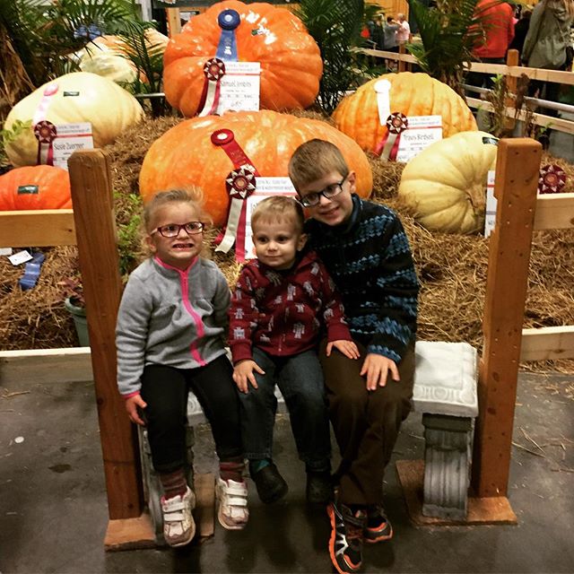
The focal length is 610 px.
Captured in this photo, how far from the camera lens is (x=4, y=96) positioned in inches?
139

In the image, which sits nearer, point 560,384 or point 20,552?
point 20,552

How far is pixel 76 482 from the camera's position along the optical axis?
6.59 feet

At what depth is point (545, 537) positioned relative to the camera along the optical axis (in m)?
1.74

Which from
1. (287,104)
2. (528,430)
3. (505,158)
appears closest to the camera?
(505,158)

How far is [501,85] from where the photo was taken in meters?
4.01

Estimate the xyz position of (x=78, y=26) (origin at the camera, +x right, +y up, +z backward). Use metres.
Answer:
(-1.21, 1.51, -3.54)

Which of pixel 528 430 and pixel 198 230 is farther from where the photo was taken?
pixel 528 430

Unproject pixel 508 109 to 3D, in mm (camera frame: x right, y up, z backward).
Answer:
(1794, 1432, -4930)

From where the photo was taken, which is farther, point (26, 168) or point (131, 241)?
point (26, 168)

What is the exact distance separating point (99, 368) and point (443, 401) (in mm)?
925

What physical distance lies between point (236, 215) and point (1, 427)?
122 cm

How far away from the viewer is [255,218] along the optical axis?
1.58 m

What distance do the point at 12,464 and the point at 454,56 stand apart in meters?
3.43

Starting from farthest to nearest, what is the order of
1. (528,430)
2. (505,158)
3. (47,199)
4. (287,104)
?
(287,104) → (47,199) → (528,430) → (505,158)

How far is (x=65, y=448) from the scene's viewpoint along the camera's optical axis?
218cm

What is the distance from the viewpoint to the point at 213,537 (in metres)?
1.76

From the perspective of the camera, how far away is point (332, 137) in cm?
271

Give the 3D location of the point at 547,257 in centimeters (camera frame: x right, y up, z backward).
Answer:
(121, 13, -282)

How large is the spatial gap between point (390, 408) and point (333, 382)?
0.16 m

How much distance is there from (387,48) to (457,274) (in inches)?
277

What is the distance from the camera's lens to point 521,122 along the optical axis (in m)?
5.01

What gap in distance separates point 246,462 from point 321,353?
2.24 ft
